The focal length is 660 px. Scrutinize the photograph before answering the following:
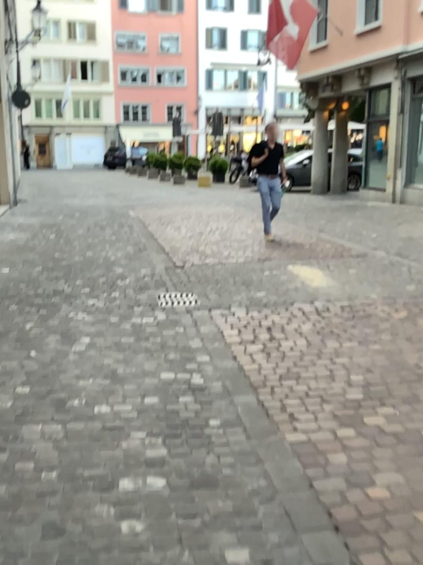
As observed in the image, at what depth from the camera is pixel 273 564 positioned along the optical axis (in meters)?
2.19

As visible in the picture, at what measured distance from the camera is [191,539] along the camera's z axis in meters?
2.32

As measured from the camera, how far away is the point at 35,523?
2.35 m

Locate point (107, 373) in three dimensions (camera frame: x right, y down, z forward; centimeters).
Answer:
(-62, 55, 393)

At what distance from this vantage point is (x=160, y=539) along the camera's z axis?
2310 mm

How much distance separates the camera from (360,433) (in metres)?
3.17

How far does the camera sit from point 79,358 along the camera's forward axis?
412 centimetres

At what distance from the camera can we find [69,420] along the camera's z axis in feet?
10.9

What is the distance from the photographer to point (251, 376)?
156 inches

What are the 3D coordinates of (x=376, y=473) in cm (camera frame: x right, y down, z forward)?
(68, 79, 278)

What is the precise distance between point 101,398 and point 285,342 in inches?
55.7

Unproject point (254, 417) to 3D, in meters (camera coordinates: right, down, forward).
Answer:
(0.22, 0.69, 3.40)

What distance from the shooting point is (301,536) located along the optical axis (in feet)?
7.73
